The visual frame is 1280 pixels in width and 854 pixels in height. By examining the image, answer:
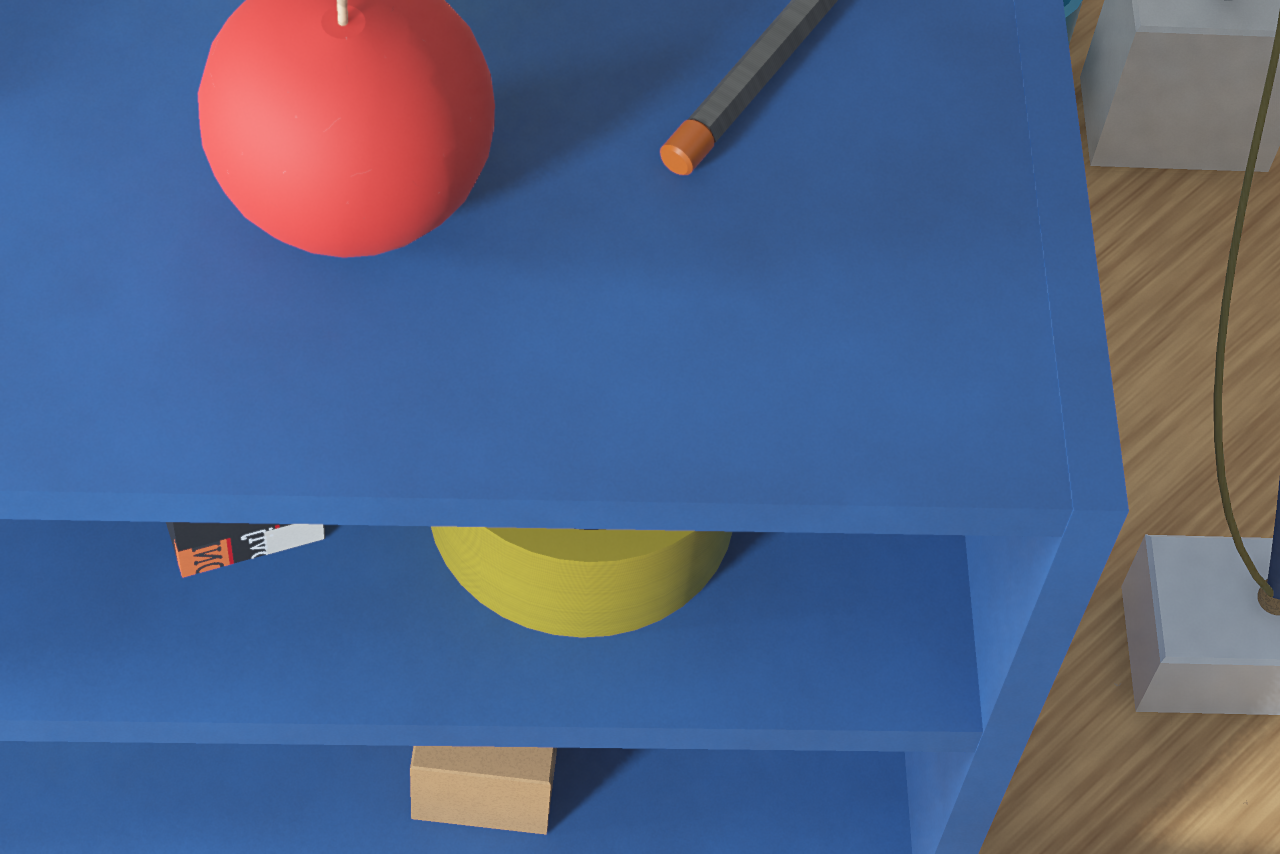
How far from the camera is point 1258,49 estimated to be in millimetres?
1216

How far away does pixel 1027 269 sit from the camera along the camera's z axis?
734 millimetres

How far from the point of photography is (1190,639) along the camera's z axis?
110.2 cm

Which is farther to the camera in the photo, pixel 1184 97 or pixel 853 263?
pixel 1184 97

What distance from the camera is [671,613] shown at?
825 millimetres

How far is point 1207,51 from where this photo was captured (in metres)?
1.217

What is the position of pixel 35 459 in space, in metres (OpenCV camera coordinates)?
(-0.155, 0.008, 0.683)

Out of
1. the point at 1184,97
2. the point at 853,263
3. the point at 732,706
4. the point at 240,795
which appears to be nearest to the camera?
the point at 853,263

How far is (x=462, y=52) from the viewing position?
2.250 feet

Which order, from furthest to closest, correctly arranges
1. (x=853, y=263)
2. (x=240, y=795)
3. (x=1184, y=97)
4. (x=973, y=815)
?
1. (x=1184, y=97)
2. (x=240, y=795)
3. (x=973, y=815)
4. (x=853, y=263)

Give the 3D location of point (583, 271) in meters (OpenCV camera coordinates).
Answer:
(-0.015, -0.042, 0.725)

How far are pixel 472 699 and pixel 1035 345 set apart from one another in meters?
0.207

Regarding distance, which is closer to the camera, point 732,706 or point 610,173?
point 610,173

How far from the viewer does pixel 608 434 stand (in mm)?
698

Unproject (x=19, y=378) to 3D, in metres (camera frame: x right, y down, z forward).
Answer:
(-0.162, -0.013, 0.696)

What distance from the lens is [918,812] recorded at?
36.35 inches

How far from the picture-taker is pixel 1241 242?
4.178 feet

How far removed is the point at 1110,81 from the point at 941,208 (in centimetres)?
53.6

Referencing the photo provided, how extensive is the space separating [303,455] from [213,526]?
12.1cm

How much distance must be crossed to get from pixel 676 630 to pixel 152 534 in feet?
0.542

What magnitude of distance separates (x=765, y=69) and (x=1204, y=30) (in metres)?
0.508

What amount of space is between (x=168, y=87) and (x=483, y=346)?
0.404 feet
